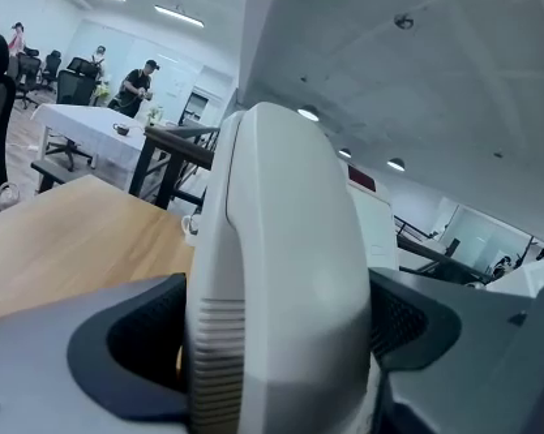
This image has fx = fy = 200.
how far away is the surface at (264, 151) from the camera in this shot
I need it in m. 0.080
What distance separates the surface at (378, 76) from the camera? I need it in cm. 261.1
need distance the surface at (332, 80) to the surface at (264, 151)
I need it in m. 4.522
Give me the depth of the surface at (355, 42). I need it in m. 2.078
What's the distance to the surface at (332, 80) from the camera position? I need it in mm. 3394
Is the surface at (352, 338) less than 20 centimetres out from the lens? Yes.
